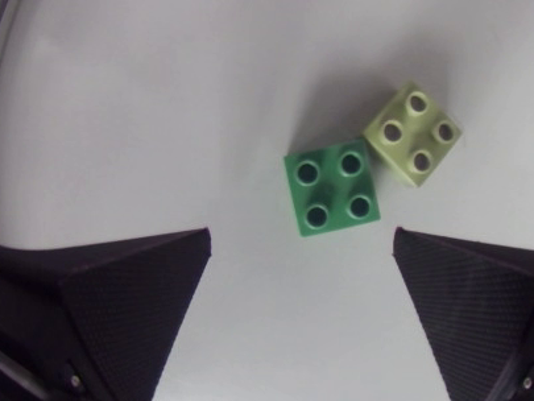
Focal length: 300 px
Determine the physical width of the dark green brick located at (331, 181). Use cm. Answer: Approximately 3.0 cm.
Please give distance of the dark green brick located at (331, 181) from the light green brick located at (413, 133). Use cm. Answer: Estimated: 3.7 cm.
